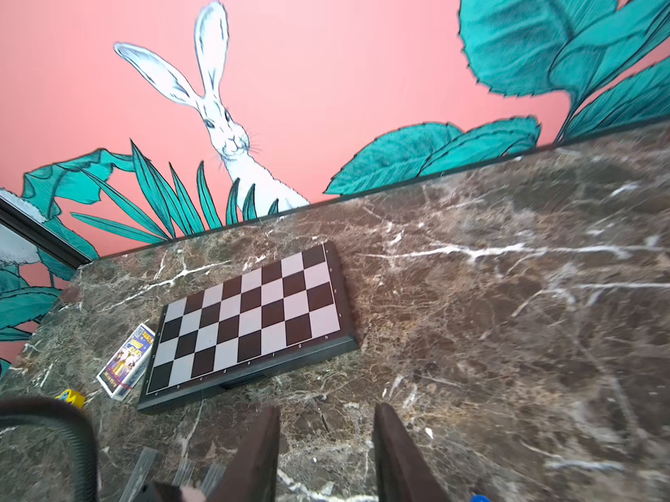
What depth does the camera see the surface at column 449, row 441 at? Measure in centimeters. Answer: 24.6 cm, roughly.
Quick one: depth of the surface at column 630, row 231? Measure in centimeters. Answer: Roughly 31.1 cm from the viewpoint.
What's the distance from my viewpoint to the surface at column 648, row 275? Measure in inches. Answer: Somewhere near 11.1 in.
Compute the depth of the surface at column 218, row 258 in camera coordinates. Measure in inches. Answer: That's 19.5 in.
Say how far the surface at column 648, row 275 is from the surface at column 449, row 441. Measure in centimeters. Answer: 24.1 cm or so.
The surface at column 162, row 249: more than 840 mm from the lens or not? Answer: no
